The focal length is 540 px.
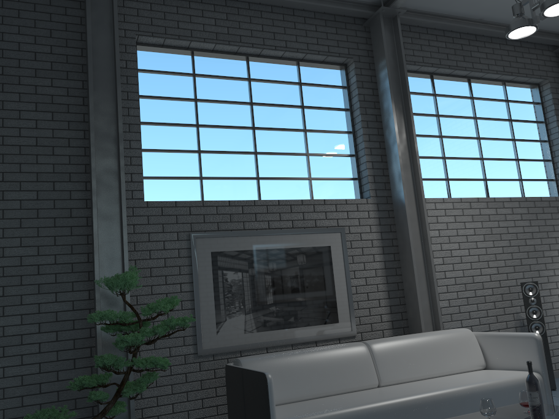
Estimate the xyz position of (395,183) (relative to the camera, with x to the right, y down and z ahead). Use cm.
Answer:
(113, -26, 529)

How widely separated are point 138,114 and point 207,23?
1.14 m

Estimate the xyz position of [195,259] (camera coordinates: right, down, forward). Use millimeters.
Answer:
(-704, 417, 4575)

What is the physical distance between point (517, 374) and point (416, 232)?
5.47 ft

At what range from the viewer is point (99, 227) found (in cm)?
415

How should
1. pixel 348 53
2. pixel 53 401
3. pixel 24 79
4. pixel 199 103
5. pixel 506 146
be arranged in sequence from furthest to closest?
pixel 506 146
pixel 348 53
pixel 199 103
pixel 24 79
pixel 53 401

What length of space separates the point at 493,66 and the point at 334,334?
3773 mm

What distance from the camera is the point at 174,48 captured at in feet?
16.6

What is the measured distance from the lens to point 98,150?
4262 millimetres

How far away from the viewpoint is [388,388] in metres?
4.01

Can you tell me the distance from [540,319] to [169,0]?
465 cm

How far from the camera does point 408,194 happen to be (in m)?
5.29

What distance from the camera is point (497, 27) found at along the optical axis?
20.5 ft

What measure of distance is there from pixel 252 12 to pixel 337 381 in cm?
350

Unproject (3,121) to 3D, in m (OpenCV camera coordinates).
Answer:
(-2.13, -0.68, 4.25)

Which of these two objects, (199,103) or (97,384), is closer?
(97,384)

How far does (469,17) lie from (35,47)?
4.47m

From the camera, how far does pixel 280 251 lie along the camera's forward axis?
4.88 metres

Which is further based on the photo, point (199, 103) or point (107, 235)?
point (199, 103)

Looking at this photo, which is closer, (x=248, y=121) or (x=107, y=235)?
(x=107, y=235)

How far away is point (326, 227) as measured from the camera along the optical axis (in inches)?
202

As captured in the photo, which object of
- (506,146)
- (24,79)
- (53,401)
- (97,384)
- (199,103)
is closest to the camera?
(97,384)

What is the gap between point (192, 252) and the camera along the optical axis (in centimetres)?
458
